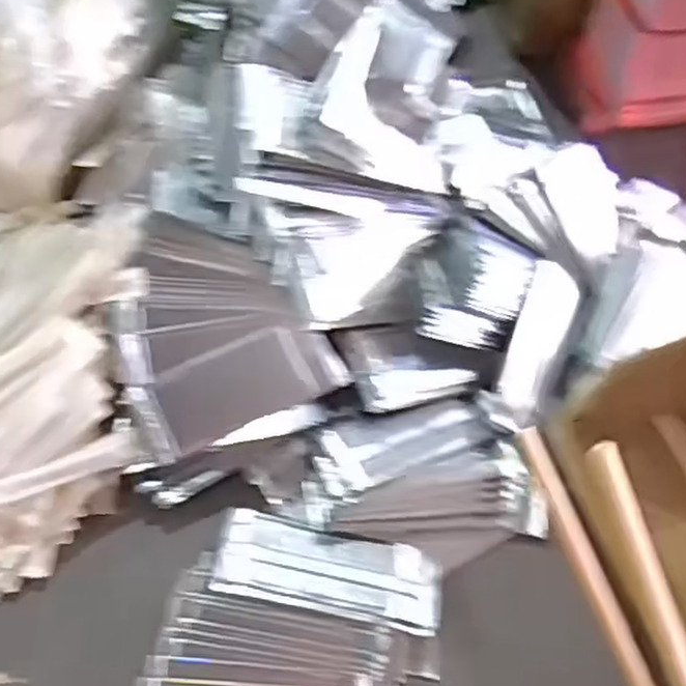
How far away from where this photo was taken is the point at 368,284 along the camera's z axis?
480 millimetres

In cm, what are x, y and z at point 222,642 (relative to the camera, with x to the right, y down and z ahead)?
(-6.8, 16.6, 41.7)

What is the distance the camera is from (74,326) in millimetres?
432

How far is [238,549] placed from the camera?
1.427ft

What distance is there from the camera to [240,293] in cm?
47.5

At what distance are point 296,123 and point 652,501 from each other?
30.4 cm

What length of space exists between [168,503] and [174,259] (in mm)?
146

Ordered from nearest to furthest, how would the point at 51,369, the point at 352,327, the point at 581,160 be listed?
the point at 51,369 → the point at 352,327 → the point at 581,160

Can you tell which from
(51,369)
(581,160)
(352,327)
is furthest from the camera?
(581,160)

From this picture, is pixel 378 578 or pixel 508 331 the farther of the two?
pixel 508 331

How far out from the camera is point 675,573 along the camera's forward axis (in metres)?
0.462

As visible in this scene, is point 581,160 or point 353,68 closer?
point 353,68

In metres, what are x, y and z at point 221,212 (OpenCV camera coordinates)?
(-0.078, -0.080, 0.481)

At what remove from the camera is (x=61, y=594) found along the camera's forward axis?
17.01 inches

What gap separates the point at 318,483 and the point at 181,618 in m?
0.108

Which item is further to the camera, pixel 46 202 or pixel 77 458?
pixel 46 202

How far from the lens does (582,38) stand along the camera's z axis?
0.650m

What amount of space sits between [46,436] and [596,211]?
389 millimetres

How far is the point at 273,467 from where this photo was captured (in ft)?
1.517

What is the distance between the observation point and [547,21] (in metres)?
0.651

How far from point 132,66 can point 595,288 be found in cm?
33.3

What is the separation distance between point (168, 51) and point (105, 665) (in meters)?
0.460

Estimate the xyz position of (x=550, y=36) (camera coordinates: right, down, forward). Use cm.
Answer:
(16.4, -24.6, 66.0)
